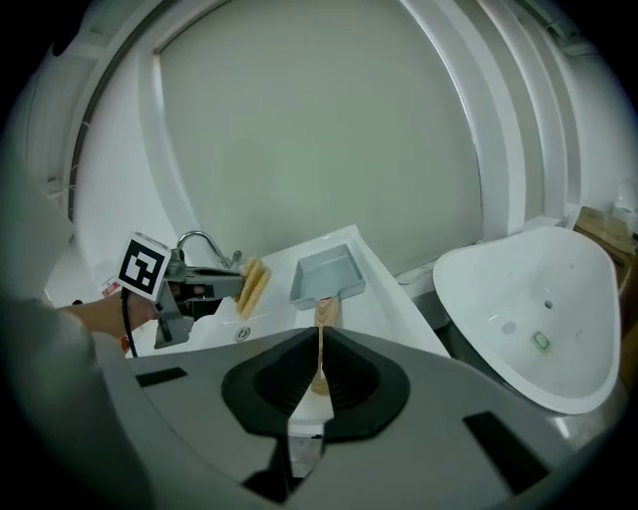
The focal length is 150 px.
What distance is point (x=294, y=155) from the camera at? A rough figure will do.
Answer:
575 mm, roughly.
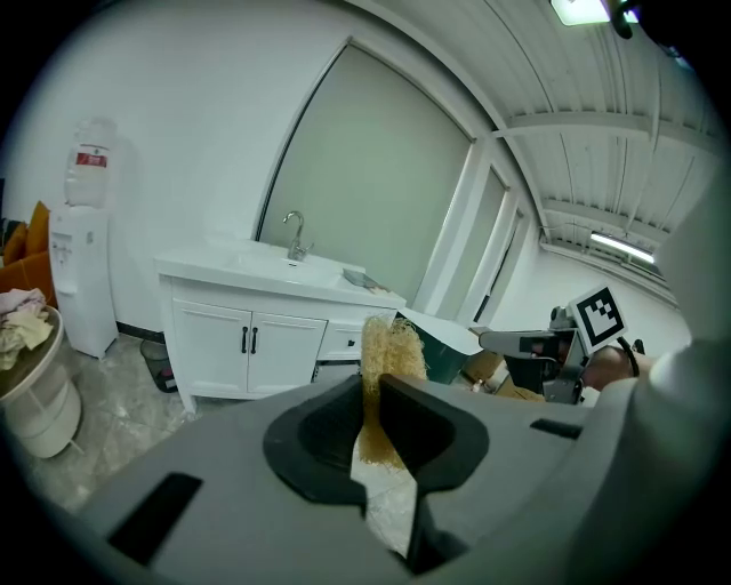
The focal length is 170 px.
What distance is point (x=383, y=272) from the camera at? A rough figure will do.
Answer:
1552 mm, roughly.
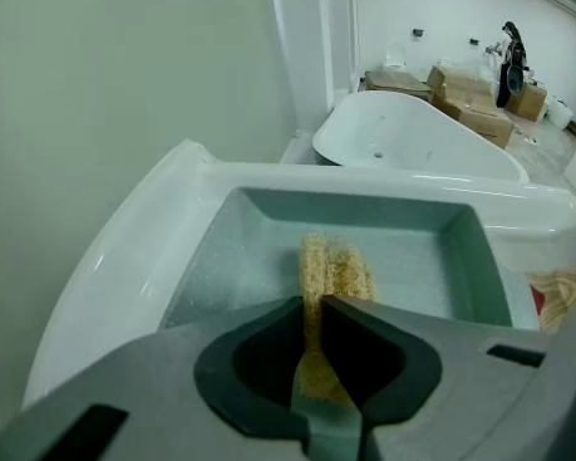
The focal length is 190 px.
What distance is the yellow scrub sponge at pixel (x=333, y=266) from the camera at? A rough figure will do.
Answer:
120 mm, roughly.
